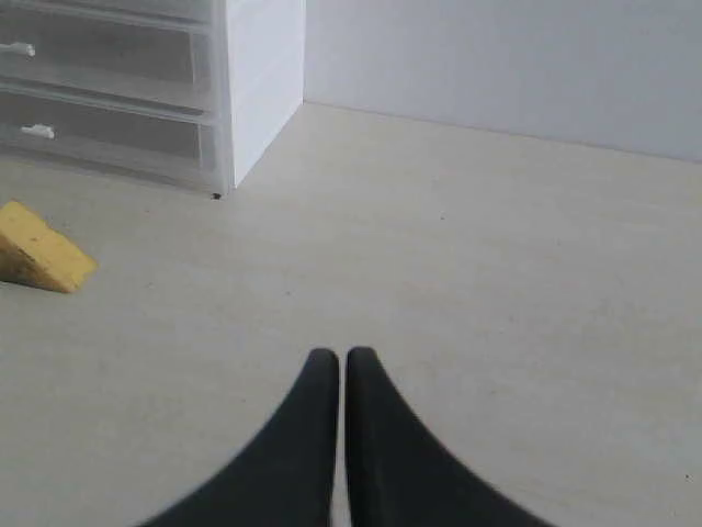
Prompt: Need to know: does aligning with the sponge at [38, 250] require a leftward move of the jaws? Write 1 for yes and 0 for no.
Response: 1

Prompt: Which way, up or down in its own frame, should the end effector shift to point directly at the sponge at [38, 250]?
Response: down

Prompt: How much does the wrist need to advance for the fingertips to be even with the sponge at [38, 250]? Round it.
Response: 25 centimeters

